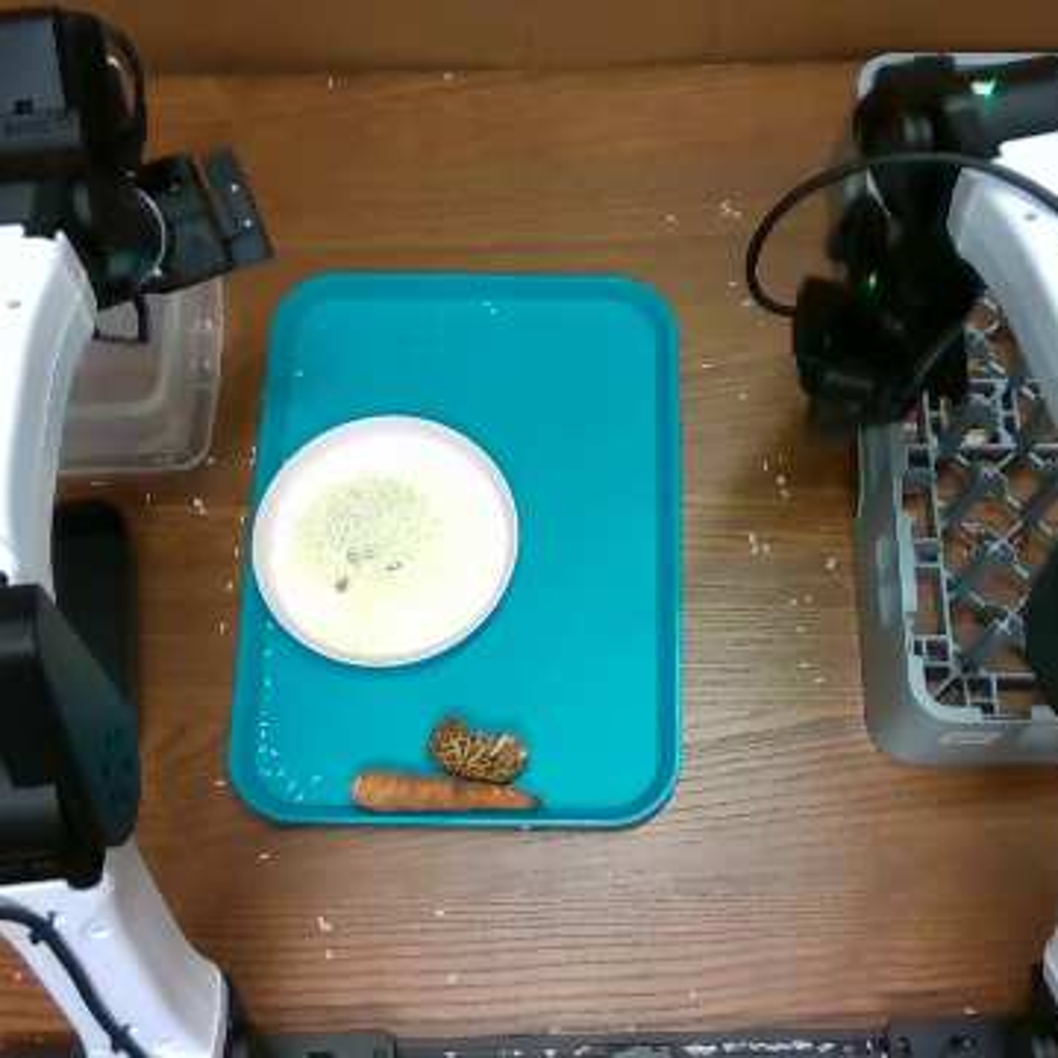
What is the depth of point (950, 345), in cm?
78.7
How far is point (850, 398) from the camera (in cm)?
77.3
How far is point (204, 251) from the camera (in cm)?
75.3
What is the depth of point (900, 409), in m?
0.780
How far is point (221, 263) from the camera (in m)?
0.754
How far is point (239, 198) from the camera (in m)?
0.769
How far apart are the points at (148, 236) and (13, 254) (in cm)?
16.1
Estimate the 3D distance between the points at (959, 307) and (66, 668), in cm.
48.8
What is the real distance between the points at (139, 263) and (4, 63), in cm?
11.9
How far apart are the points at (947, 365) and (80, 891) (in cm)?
53.7
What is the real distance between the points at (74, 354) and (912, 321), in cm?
42.8
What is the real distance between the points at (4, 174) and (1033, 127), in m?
0.454
